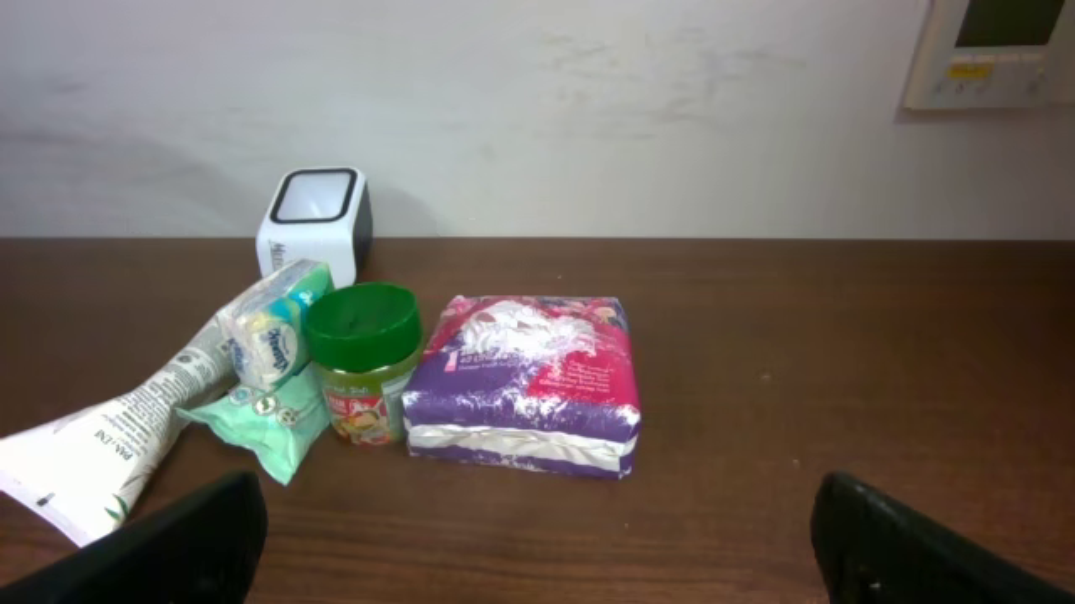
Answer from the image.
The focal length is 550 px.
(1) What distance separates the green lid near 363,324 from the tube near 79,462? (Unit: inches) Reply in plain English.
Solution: Measured point to point, the green lid near 363,324 and the tube near 79,462 are 6.2 in apart.
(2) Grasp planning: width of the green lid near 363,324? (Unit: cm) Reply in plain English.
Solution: The width across the green lid near 363,324 works out to 6.4 cm.
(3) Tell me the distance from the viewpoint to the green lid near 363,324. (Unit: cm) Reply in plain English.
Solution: Relative to the camera, the green lid near 363,324 sits at a depth of 31.0 cm.
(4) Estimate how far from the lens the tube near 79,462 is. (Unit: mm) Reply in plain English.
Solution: The range from the camera to the tube near 79,462 is 277 mm.
